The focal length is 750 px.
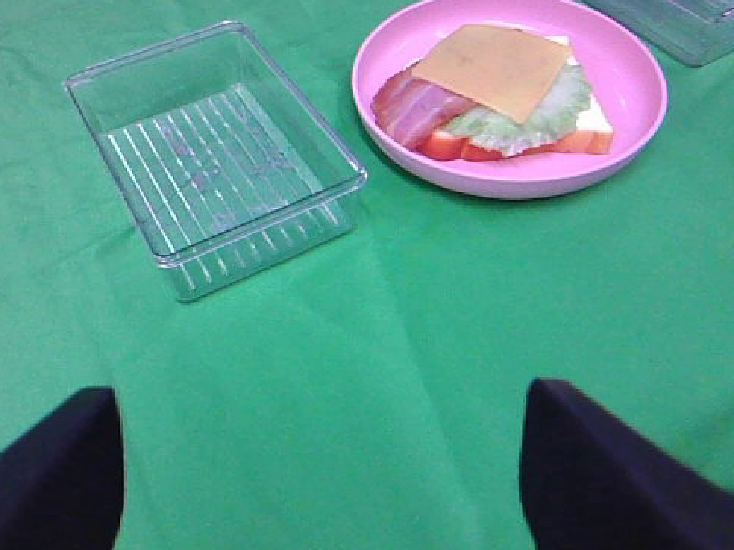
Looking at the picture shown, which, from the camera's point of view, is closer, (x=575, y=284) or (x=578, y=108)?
(x=575, y=284)

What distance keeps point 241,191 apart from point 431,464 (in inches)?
8.59

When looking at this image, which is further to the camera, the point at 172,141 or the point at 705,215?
the point at 172,141

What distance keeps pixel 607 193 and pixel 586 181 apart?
28 mm

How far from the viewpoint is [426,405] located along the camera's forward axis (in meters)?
0.40

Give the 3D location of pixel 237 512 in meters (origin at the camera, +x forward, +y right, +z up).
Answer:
(0.360, -0.062, -0.113)

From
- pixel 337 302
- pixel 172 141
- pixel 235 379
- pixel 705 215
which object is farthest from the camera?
pixel 172 141

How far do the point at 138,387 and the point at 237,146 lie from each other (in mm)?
194

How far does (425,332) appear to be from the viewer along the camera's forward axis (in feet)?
1.39

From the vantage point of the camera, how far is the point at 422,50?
568mm

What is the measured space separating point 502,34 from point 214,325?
0.975 feet

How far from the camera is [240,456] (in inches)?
14.86

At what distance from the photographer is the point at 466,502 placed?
0.37 m

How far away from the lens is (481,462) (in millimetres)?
378

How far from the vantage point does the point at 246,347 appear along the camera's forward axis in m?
0.42

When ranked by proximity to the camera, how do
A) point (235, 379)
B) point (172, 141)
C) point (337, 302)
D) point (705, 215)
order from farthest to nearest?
point (172, 141) > point (705, 215) > point (337, 302) > point (235, 379)

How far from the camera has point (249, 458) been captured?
1.237ft

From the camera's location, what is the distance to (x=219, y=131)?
1.734 feet

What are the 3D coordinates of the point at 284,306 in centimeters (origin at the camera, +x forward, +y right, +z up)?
(43.4, -4.8, -1.9)

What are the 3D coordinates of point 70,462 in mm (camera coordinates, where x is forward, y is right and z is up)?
(96, -38, -24)

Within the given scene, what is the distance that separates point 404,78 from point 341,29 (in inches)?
4.53

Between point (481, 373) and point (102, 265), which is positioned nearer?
point (481, 373)

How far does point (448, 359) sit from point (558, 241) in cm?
11.2
